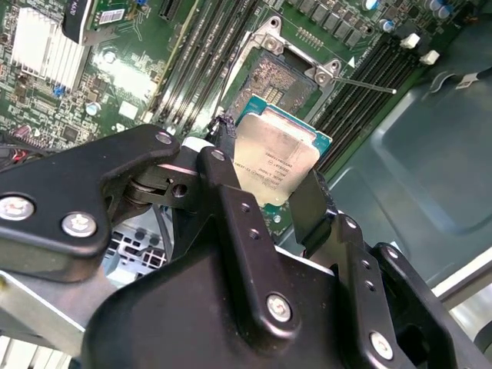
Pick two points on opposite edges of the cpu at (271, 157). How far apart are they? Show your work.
True span ≈ 4.2 cm
Edge pixels: (236, 136), (305, 177)
Apparent span = sqrt((305 - 236)^2 + (177 - 136)^2) = 80 px
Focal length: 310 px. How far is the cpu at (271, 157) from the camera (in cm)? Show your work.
Distance from the camera = focal length * true span / apparent span = 310 * 4.2 / 80 = 16.3 cm
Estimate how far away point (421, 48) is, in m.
0.211
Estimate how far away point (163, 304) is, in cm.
6.0
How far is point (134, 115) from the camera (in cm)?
25.3
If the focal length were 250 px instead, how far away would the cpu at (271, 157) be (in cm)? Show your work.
Distance from the camera = focal length * true span / apparent span = 250 * 4.2 / 80 = 13.1 cm
